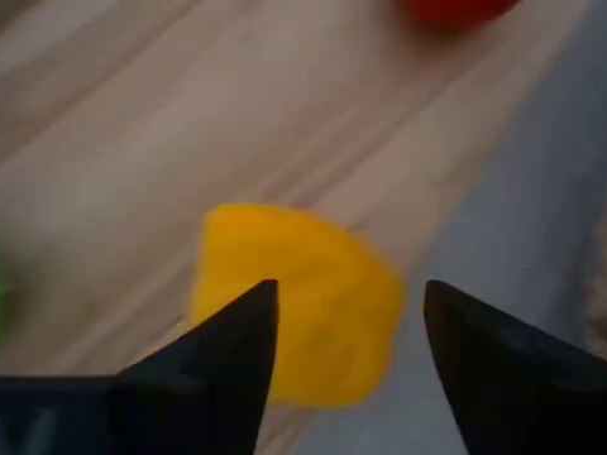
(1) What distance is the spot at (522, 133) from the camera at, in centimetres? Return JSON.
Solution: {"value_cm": 21.2}
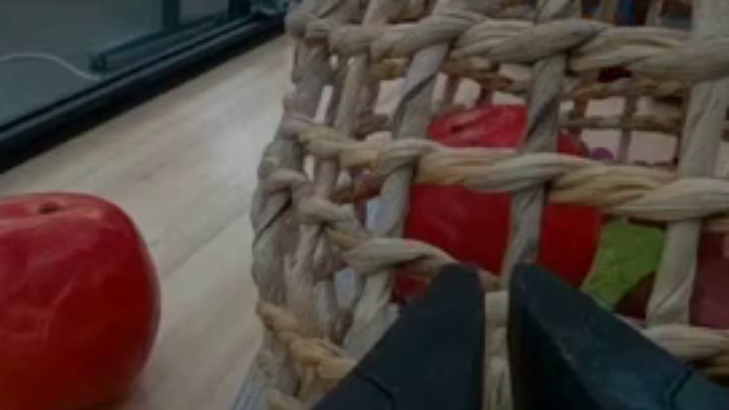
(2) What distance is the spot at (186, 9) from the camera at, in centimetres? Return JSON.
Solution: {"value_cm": 362.2}
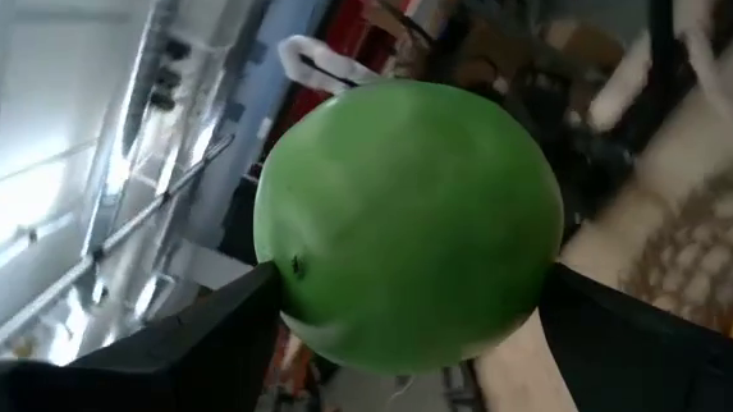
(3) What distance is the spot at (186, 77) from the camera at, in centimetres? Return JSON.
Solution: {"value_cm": 480.3}
